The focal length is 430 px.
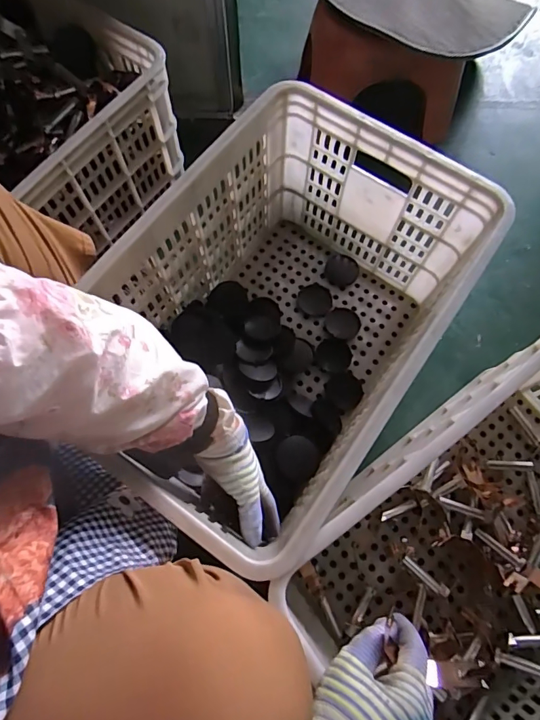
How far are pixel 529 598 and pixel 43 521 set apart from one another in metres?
0.65

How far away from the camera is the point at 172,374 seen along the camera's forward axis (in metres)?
0.36

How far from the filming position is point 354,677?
13.17 inches

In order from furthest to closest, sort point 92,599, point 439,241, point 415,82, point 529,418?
point 415,82, point 529,418, point 439,241, point 92,599

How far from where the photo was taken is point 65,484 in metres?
0.50

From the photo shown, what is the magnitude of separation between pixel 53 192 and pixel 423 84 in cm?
66.5

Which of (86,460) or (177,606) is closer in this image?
(177,606)

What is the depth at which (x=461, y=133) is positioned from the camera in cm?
90.7

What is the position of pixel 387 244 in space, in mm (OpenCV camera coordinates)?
(194, -189, 703)

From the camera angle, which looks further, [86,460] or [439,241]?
[439,241]

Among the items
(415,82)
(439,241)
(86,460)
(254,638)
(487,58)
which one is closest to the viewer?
(254,638)

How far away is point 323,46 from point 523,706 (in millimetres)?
1043

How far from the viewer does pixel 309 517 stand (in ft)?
1.31

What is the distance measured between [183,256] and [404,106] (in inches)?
21.81

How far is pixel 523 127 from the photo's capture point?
3.003 ft

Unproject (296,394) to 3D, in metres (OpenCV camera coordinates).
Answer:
(0.043, 0.056, 0.699)

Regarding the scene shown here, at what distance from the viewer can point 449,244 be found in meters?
0.62

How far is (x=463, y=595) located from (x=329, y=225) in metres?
0.62

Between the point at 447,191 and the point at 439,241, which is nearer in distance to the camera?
the point at 447,191

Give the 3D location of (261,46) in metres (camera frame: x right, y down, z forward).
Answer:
(-0.020, -0.721, 0.984)

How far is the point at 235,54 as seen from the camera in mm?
811

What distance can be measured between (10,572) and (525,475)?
69.7 centimetres

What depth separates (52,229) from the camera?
1.666ft
